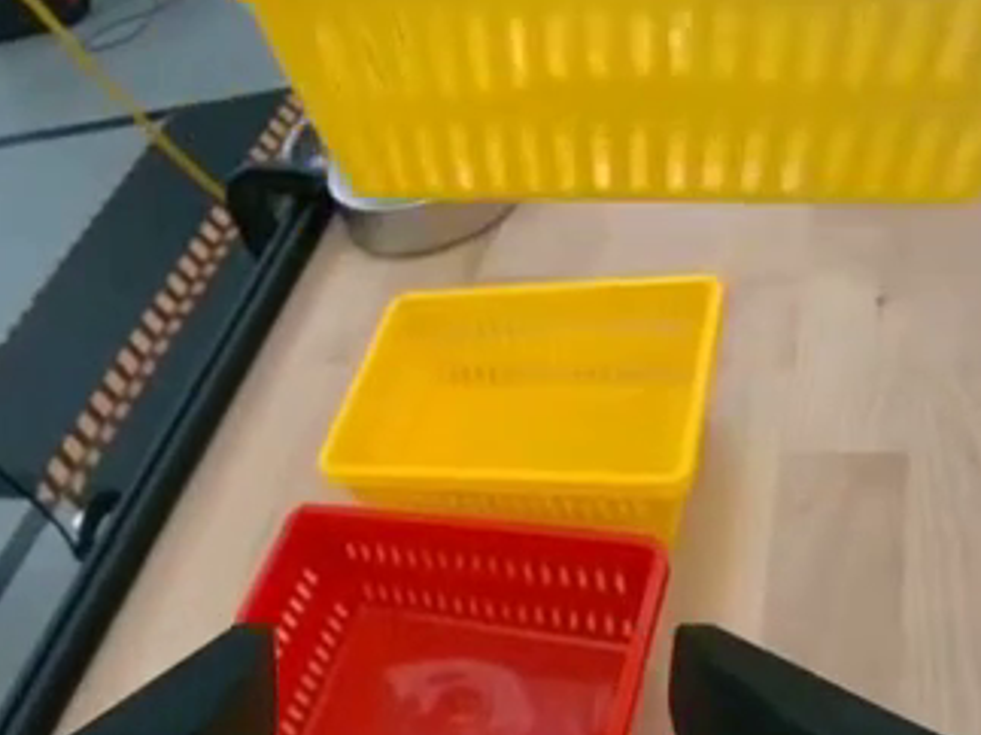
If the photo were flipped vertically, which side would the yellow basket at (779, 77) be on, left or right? Right.
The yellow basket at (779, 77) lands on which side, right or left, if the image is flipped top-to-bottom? Right.
